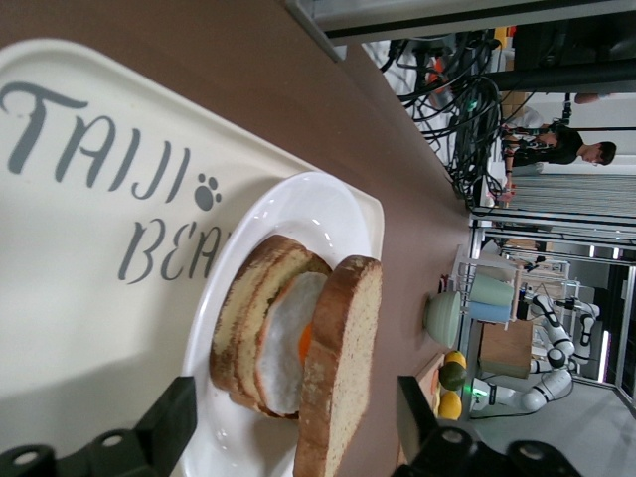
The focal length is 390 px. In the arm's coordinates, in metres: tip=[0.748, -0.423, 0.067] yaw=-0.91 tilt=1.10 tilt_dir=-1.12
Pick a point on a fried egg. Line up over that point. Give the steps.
Fried egg: at (285, 332)
Going straight down, the gripper lands at: (175, 348)
Gap right in the image ≈ 0.053 m
Gap up in the image ≈ -0.010 m, ignoring height (the point only appears above the landing spot because of the viewpoint)
Image right, in the arm's axes = (cos(yaw), sin(yaw)) = (cos(-0.91), sin(-0.91)) = (0.614, -0.790)
Image up, in the arm's axes = (-sin(yaw), cos(yaw)) = (0.790, 0.614)
Move = gap right × image right + gap up × image up = 0.053 × (0.614, -0.790) + (-0.010) × (0.790, 0.614) = (0.025, -0.048) m
Target = tip + move = (0.748, -0.423) + (0.025, -0.048) = (0.773, -0.471) m
Length of the move = √(0.025² + (-0.048)²) = 0.054 m
Already lined up (within 0.02 m)? 0.054 ≥ 0.02, so no
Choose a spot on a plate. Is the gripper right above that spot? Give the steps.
Plate: at (312, 209)
Going straight down, the gripper lands at: (175, 348)
Gap right in the image ≈ 0.123 m
Gap up in the image ≈ 0.051 m
Image right, in the arm's axes = (cos(yaw), sin(yaw)) = (cos(-0.91), sin(-0.91)) = (0.614, -0.790)
Image up, in the arm's axes = (-sin(yaw), cos(yaw)) = (0.790, 0.614)
Move = gap right × image right + gap up × image up = 0.123 × (0.614, -0.790) + 0.051 × (0.790, 0.614) = (0.116, -0.066) m
Target = tip + move = (0.748, -0.423) + (0.116, -0.066) = (0.864, -0.489) m
Length of the move = √(0.116² + (-0.066)²) = 0.133 m
Lined up (within 0.02 m)? 0.133 ≥ 0.02, so no
